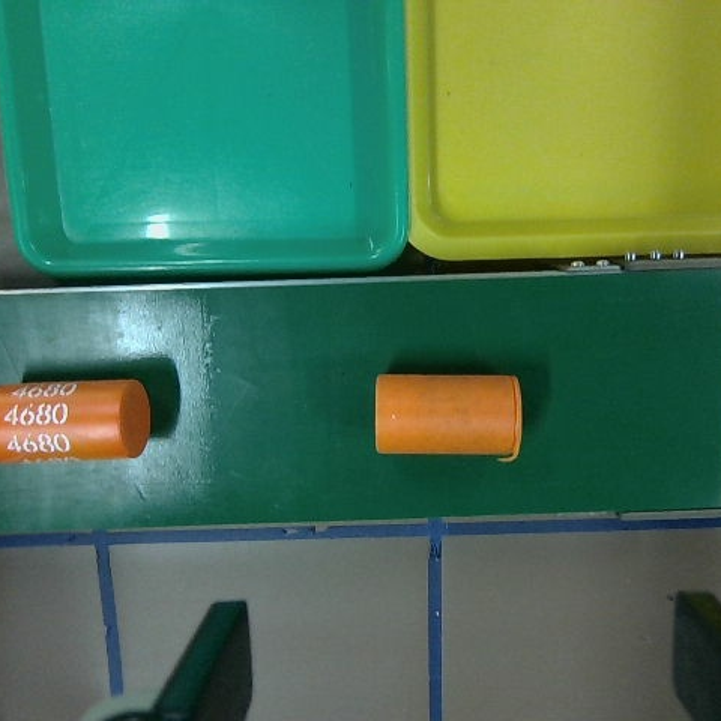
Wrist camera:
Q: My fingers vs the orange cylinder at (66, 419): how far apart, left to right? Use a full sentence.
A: Compared with the fingertips, the orange cylinder at (66, 419) sits off to the side by 20.4 centimeters left.
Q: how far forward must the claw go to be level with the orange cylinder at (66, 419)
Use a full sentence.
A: In the gripper's forward direction, the gap from the tips to the orange cylinder at (66, 419) measures 23.6 centimeters.
